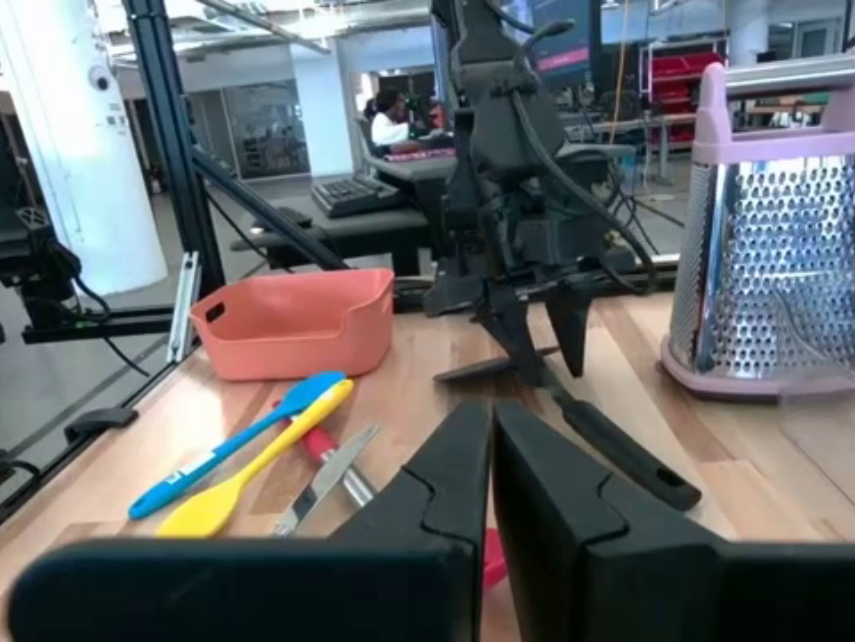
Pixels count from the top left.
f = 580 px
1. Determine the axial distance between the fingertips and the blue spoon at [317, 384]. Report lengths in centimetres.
36.9
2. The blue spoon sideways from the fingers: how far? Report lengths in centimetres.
11.7 left
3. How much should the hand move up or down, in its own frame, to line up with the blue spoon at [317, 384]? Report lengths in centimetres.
17.4 down
